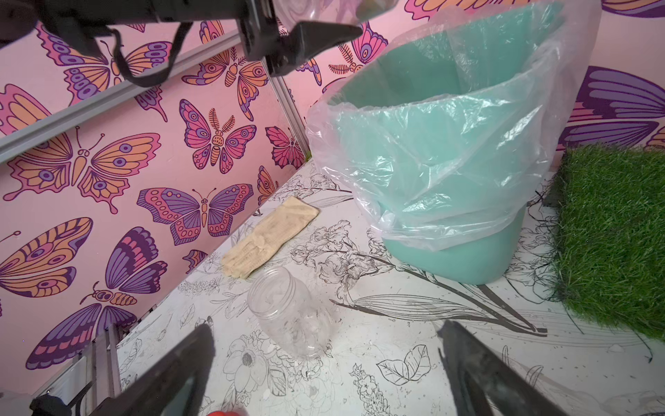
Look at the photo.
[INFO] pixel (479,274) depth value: 11.8 inches.
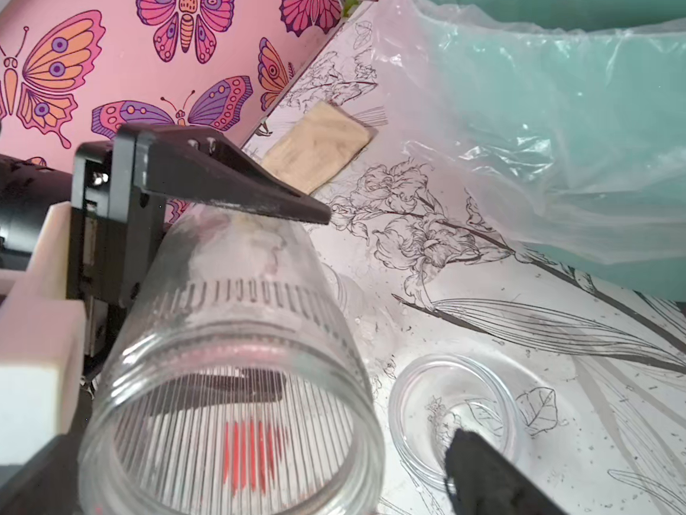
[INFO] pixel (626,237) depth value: 10.5 inches.
